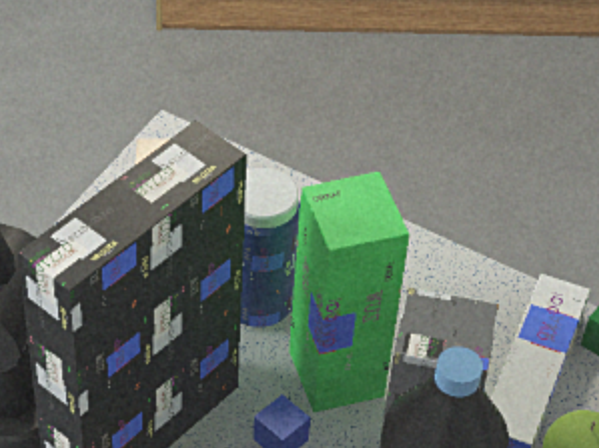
Prompt: If I'm looking through this camera, how far away is the spot at pixel (29, 315)?
Response: 1.23 meters.

Prompt: Distance of the spot at pixel (215, 337) from camera < 3 meters? Answer yes or no.
Response: Yes.

Prompt: How far away does the block at (281, 429) sit from the point where this was shot?
Response: 1.41 meters.

Prompt: How far does the spot at pixel (525, 97) lie from the point of view of this shot?
Response: 2.82 meters.

Prompt: What is the distance between the camera and the spot at pixel (367, 369)?
Response: 1.44 meters.

